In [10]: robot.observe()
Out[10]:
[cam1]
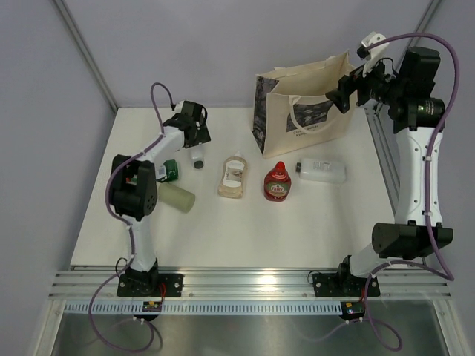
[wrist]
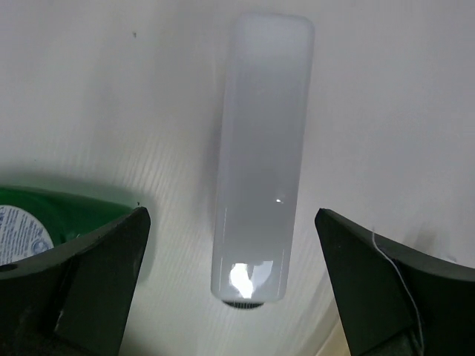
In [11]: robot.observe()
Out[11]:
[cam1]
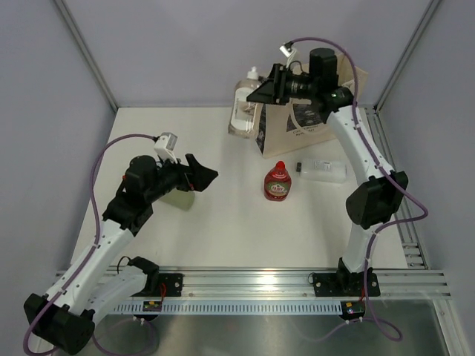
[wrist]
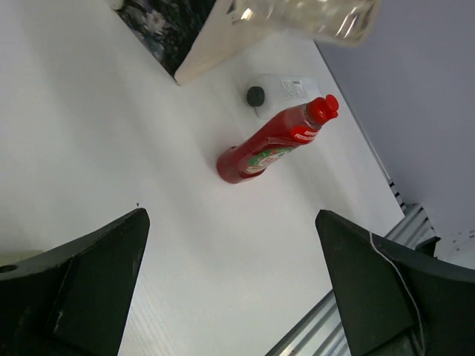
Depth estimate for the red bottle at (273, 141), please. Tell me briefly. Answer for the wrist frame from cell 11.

Roughly 36.2 cm.

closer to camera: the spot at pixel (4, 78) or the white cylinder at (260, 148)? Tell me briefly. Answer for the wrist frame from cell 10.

Should be the white cylinder at (260, 148).

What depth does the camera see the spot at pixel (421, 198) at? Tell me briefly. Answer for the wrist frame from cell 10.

Roughly 23.9 cm.

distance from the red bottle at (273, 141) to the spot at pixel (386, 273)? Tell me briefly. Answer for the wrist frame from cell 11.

I get 28.9 cm.

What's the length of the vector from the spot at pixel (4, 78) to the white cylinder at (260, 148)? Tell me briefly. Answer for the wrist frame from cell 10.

Roughly 20.4 cm in a straight line.

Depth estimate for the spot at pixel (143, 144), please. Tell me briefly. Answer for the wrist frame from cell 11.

About 40.2 cm from the camera.

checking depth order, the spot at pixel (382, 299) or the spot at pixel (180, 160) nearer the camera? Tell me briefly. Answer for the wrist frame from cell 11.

The spot at pixel (382, 299) is in front.

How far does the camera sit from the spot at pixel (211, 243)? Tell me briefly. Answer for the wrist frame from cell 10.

23.7 cm, roughly.

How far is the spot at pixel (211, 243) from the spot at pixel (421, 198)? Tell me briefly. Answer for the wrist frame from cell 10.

My estimate is 17.9 cm.

